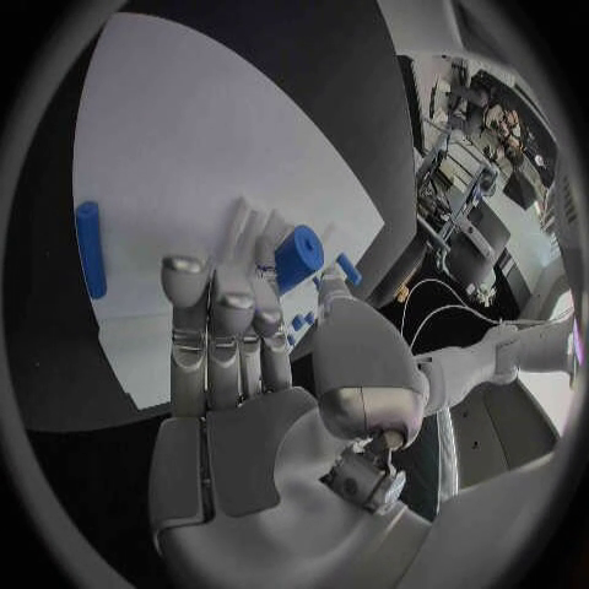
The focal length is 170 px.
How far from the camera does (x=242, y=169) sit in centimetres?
9.7

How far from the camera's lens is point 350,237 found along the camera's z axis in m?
0.232

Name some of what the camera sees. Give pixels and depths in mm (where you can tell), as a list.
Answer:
- longer peg (90, 249)
- short blue cylinder (298, 258): 125 mm

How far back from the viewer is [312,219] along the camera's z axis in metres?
0.165

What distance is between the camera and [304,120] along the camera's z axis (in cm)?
9.5

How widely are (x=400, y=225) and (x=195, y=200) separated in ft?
1.435

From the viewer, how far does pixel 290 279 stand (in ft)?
0.461

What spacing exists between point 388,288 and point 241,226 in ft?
4.697

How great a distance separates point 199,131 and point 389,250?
1.640 ft

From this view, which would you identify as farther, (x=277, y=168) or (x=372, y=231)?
(x=372, y=231)

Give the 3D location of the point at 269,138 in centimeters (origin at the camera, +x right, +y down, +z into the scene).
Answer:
(-1.4, -8.4, 9.2)

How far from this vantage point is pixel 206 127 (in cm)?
6.8

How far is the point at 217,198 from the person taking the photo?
0.329 feet

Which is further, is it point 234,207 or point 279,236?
point 279,236

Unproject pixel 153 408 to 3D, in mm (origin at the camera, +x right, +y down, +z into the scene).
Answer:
(-279, 188, 238)

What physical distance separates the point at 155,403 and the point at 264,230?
0.313 meters

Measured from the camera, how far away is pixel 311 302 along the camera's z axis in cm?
30.2
